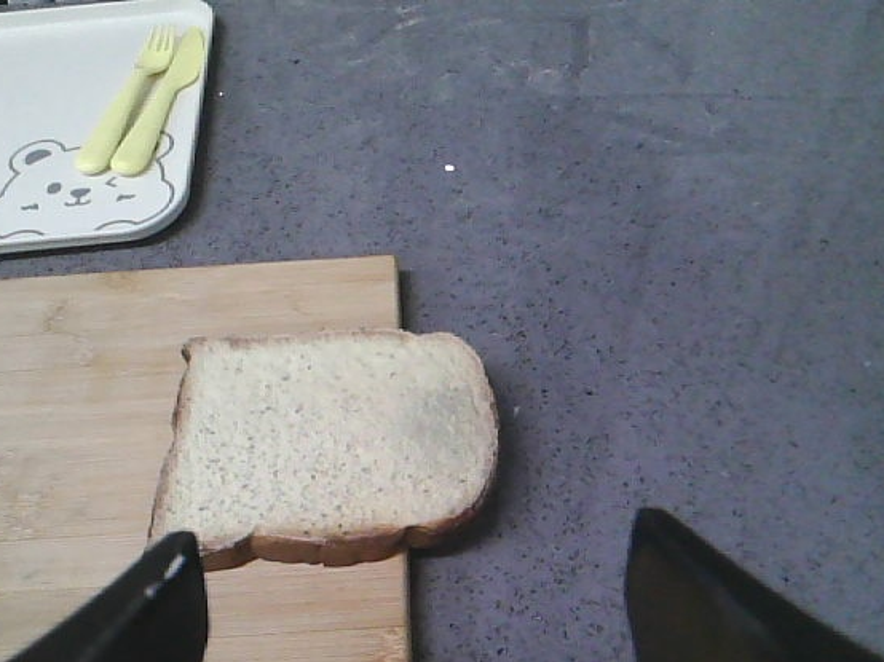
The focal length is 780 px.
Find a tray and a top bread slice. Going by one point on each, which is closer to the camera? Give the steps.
Tray: pixel (5, 91), depth ~ 55.6 cm
Top bread slice: pixel (327, 447), depth ~ 32.4 cm
Depths: 32.4 < 55.6
Closer: top bread slice
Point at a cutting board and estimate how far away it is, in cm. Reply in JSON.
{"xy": [40, 382], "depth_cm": 37.6}
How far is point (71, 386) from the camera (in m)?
0.373
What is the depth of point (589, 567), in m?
0.318
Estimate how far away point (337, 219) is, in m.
0.458
